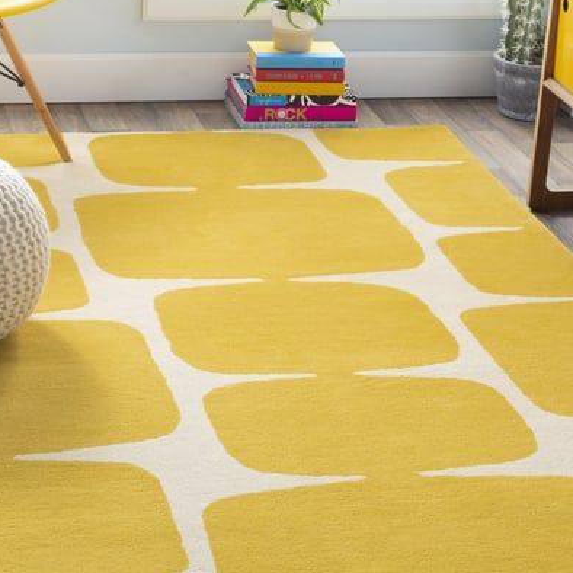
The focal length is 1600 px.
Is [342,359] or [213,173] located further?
[213,173]

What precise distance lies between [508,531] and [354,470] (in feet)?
0.96

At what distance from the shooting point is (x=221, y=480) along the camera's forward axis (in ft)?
8.69

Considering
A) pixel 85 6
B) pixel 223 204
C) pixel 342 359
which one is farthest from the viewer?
pixel 85 6

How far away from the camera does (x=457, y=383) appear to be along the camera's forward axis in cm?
301

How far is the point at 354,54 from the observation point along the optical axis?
15.5ft

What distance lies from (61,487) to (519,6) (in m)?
2.44

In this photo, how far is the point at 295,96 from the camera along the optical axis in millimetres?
4396

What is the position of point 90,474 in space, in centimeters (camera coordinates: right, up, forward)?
(-32, -31, 264)

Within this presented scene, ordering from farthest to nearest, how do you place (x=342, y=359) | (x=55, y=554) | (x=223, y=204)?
(x=223, y=204) → (x=342, y=359) → (x=55, y=554)

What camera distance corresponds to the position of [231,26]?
15.1 feet

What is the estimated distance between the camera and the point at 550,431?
286 centimetres

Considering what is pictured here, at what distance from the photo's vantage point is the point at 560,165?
4285mm

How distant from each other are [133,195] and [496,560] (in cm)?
166

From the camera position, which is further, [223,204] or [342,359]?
[223,204]

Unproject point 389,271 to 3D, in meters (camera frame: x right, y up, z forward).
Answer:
(0.22, 0.03, 3.48)

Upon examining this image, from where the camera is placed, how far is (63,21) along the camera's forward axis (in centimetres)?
449

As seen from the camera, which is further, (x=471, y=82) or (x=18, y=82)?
(x=471, y=82)

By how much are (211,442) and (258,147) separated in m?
1.59

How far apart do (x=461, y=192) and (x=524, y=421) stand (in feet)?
3.83

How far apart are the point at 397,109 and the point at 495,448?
2.05 m

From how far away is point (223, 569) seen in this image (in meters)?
2.41

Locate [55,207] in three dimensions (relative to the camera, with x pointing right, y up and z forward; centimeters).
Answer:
(-54, 19, 375)
